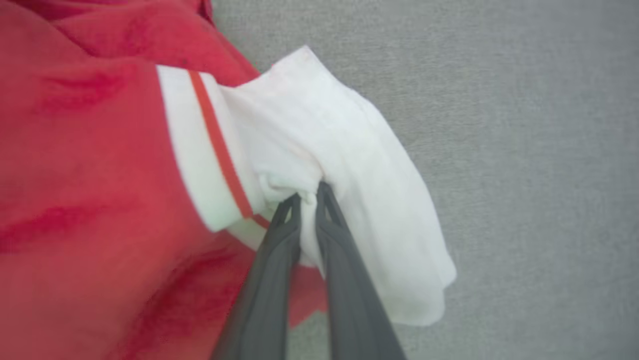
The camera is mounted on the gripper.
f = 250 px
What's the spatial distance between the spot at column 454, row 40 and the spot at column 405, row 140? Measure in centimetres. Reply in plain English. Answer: Measured in 3D, the distance from the spot at column 454, row 40 to the spot at column 405, row 140 is 8.1 centimetres.
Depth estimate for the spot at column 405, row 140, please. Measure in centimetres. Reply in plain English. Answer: The spot at column 405, row 140 appears at a camera distance of 14.5 centimetres.
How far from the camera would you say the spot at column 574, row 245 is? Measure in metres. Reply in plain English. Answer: The camera sees the spot at column 574, row 245 at a depth of 0.150 metres.
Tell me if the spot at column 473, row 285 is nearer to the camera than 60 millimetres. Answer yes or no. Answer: No.
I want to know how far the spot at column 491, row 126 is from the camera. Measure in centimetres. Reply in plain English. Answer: The distance between the lens and the spot at column 491, row 126 is 15.2 centimetres.
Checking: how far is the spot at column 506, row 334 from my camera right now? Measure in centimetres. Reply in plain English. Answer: From where the picture was taken, the spot at column 506, row 334 is about 14.2 centimetres away.
